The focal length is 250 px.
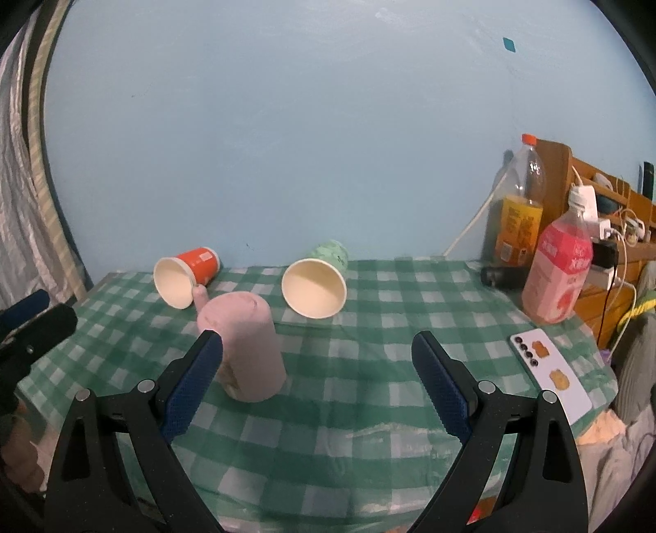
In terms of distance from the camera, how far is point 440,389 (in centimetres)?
7.5

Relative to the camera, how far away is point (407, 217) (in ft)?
1.409

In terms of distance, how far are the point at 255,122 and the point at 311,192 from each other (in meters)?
0.155

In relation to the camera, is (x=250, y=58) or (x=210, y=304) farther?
(x=250, y=58)

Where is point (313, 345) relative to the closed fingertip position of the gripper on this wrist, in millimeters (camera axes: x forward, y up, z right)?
(170, -59, -7)

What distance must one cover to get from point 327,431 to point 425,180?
402 millimetres

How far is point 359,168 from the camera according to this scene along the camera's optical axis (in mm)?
393

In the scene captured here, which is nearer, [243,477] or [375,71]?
[243,477]

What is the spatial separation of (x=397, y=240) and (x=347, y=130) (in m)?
0.216

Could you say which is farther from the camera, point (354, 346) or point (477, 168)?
point (477, 168)

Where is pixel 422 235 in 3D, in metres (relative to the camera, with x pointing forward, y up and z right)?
(0.443, 0.059, 0.195)

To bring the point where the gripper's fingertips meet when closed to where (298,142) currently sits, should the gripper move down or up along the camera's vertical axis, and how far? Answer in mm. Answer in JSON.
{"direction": "up", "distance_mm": 238}

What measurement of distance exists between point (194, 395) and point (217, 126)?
42.2 cm

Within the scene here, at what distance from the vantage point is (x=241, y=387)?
211mm

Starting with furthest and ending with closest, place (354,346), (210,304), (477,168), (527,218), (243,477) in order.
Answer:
(477,168) → (527,218) → (354,346) → (210,304) → (243,477)

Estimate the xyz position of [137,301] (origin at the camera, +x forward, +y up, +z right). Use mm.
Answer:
(385, -66, -343)

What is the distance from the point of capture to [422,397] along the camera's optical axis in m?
0.217

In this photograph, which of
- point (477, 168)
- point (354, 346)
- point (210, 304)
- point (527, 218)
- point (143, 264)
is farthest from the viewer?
point (143, 264)

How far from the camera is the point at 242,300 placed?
0.719ft

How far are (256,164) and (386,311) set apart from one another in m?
0.312

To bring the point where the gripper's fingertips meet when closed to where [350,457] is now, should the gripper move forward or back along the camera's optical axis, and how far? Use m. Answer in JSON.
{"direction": "forward", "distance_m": 0.041}

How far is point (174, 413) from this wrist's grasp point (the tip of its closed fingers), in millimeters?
84

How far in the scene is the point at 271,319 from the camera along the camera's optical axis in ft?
0.702

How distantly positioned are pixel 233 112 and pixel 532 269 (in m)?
0.536

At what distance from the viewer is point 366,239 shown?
0.454m

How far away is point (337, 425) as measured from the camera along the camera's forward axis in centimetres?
20.0

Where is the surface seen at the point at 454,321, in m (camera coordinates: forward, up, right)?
(0.311, -0.076, 0.190)
